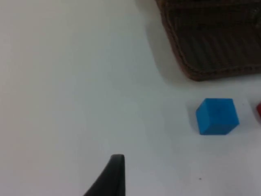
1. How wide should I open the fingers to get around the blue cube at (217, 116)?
It measures about 7.0 cm.
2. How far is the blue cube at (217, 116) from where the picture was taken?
Roughly 41.1 cm.
